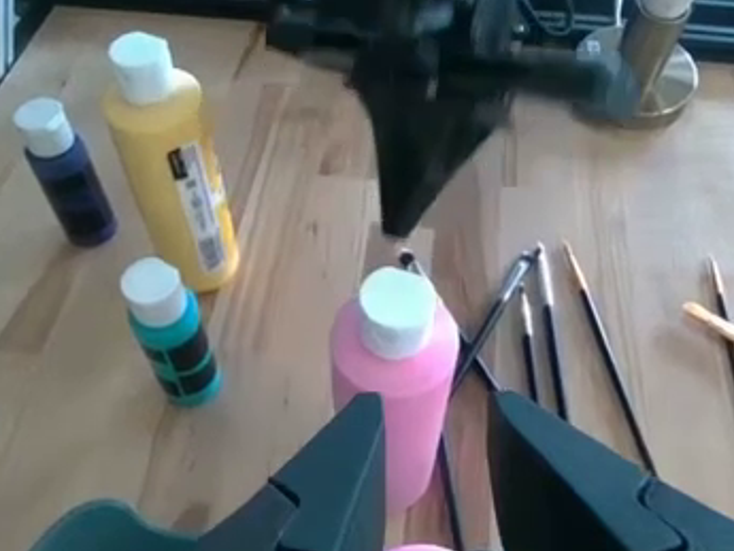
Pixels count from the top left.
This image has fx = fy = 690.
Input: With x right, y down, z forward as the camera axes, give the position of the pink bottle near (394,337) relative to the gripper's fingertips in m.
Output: (-0.006, -0.005, 0.130)
